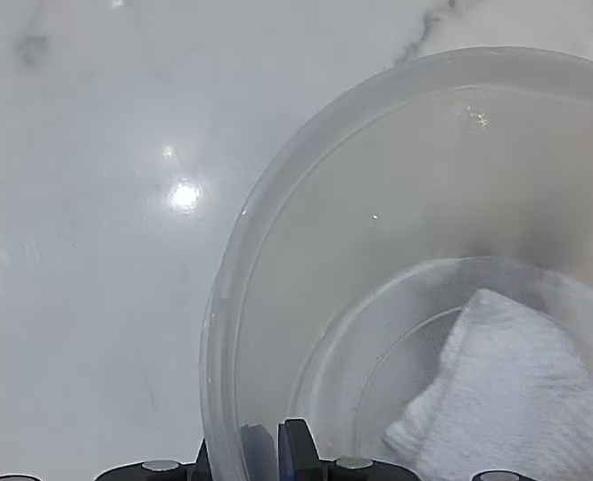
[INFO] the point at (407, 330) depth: 19.3 cm
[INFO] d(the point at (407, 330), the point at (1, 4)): 22.5 cm
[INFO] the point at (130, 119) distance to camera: 23.2 cm
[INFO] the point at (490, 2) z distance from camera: 27.9 cm
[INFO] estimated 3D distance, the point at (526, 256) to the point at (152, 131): 13.4 cm
